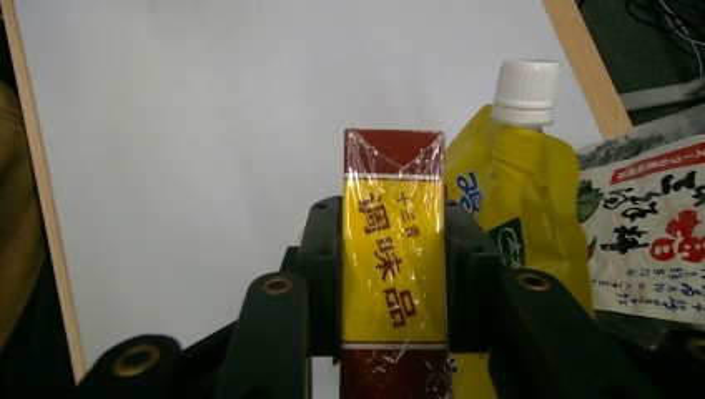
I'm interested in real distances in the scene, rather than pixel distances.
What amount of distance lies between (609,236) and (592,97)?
28.6 cm

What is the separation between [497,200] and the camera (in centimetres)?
14.4

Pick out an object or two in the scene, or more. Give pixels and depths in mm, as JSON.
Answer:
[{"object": "yellow pouch", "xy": [514, 206], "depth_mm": 136}]

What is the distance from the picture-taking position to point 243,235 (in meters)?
0.287

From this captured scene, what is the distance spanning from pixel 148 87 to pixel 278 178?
13.0cm

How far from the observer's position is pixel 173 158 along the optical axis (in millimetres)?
288

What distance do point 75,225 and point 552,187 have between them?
0.304 meters

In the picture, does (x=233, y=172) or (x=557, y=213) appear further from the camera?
(x=233, y=172)

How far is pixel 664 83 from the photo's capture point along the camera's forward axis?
1426 mm

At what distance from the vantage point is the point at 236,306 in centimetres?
27.4

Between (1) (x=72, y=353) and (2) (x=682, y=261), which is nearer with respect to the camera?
(2) (x=682, y=261)

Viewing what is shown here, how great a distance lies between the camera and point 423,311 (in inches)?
3.17

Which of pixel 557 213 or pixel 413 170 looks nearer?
pixel 413 170

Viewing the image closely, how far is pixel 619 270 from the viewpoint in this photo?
7.39 inches

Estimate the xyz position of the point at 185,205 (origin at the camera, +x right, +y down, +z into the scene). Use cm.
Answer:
(-13.0, 0.5, 28.2)

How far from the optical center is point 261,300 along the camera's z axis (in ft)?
0.212

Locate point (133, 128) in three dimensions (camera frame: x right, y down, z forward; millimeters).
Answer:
(-173, -56, 286)

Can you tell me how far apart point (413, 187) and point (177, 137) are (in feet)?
0.861
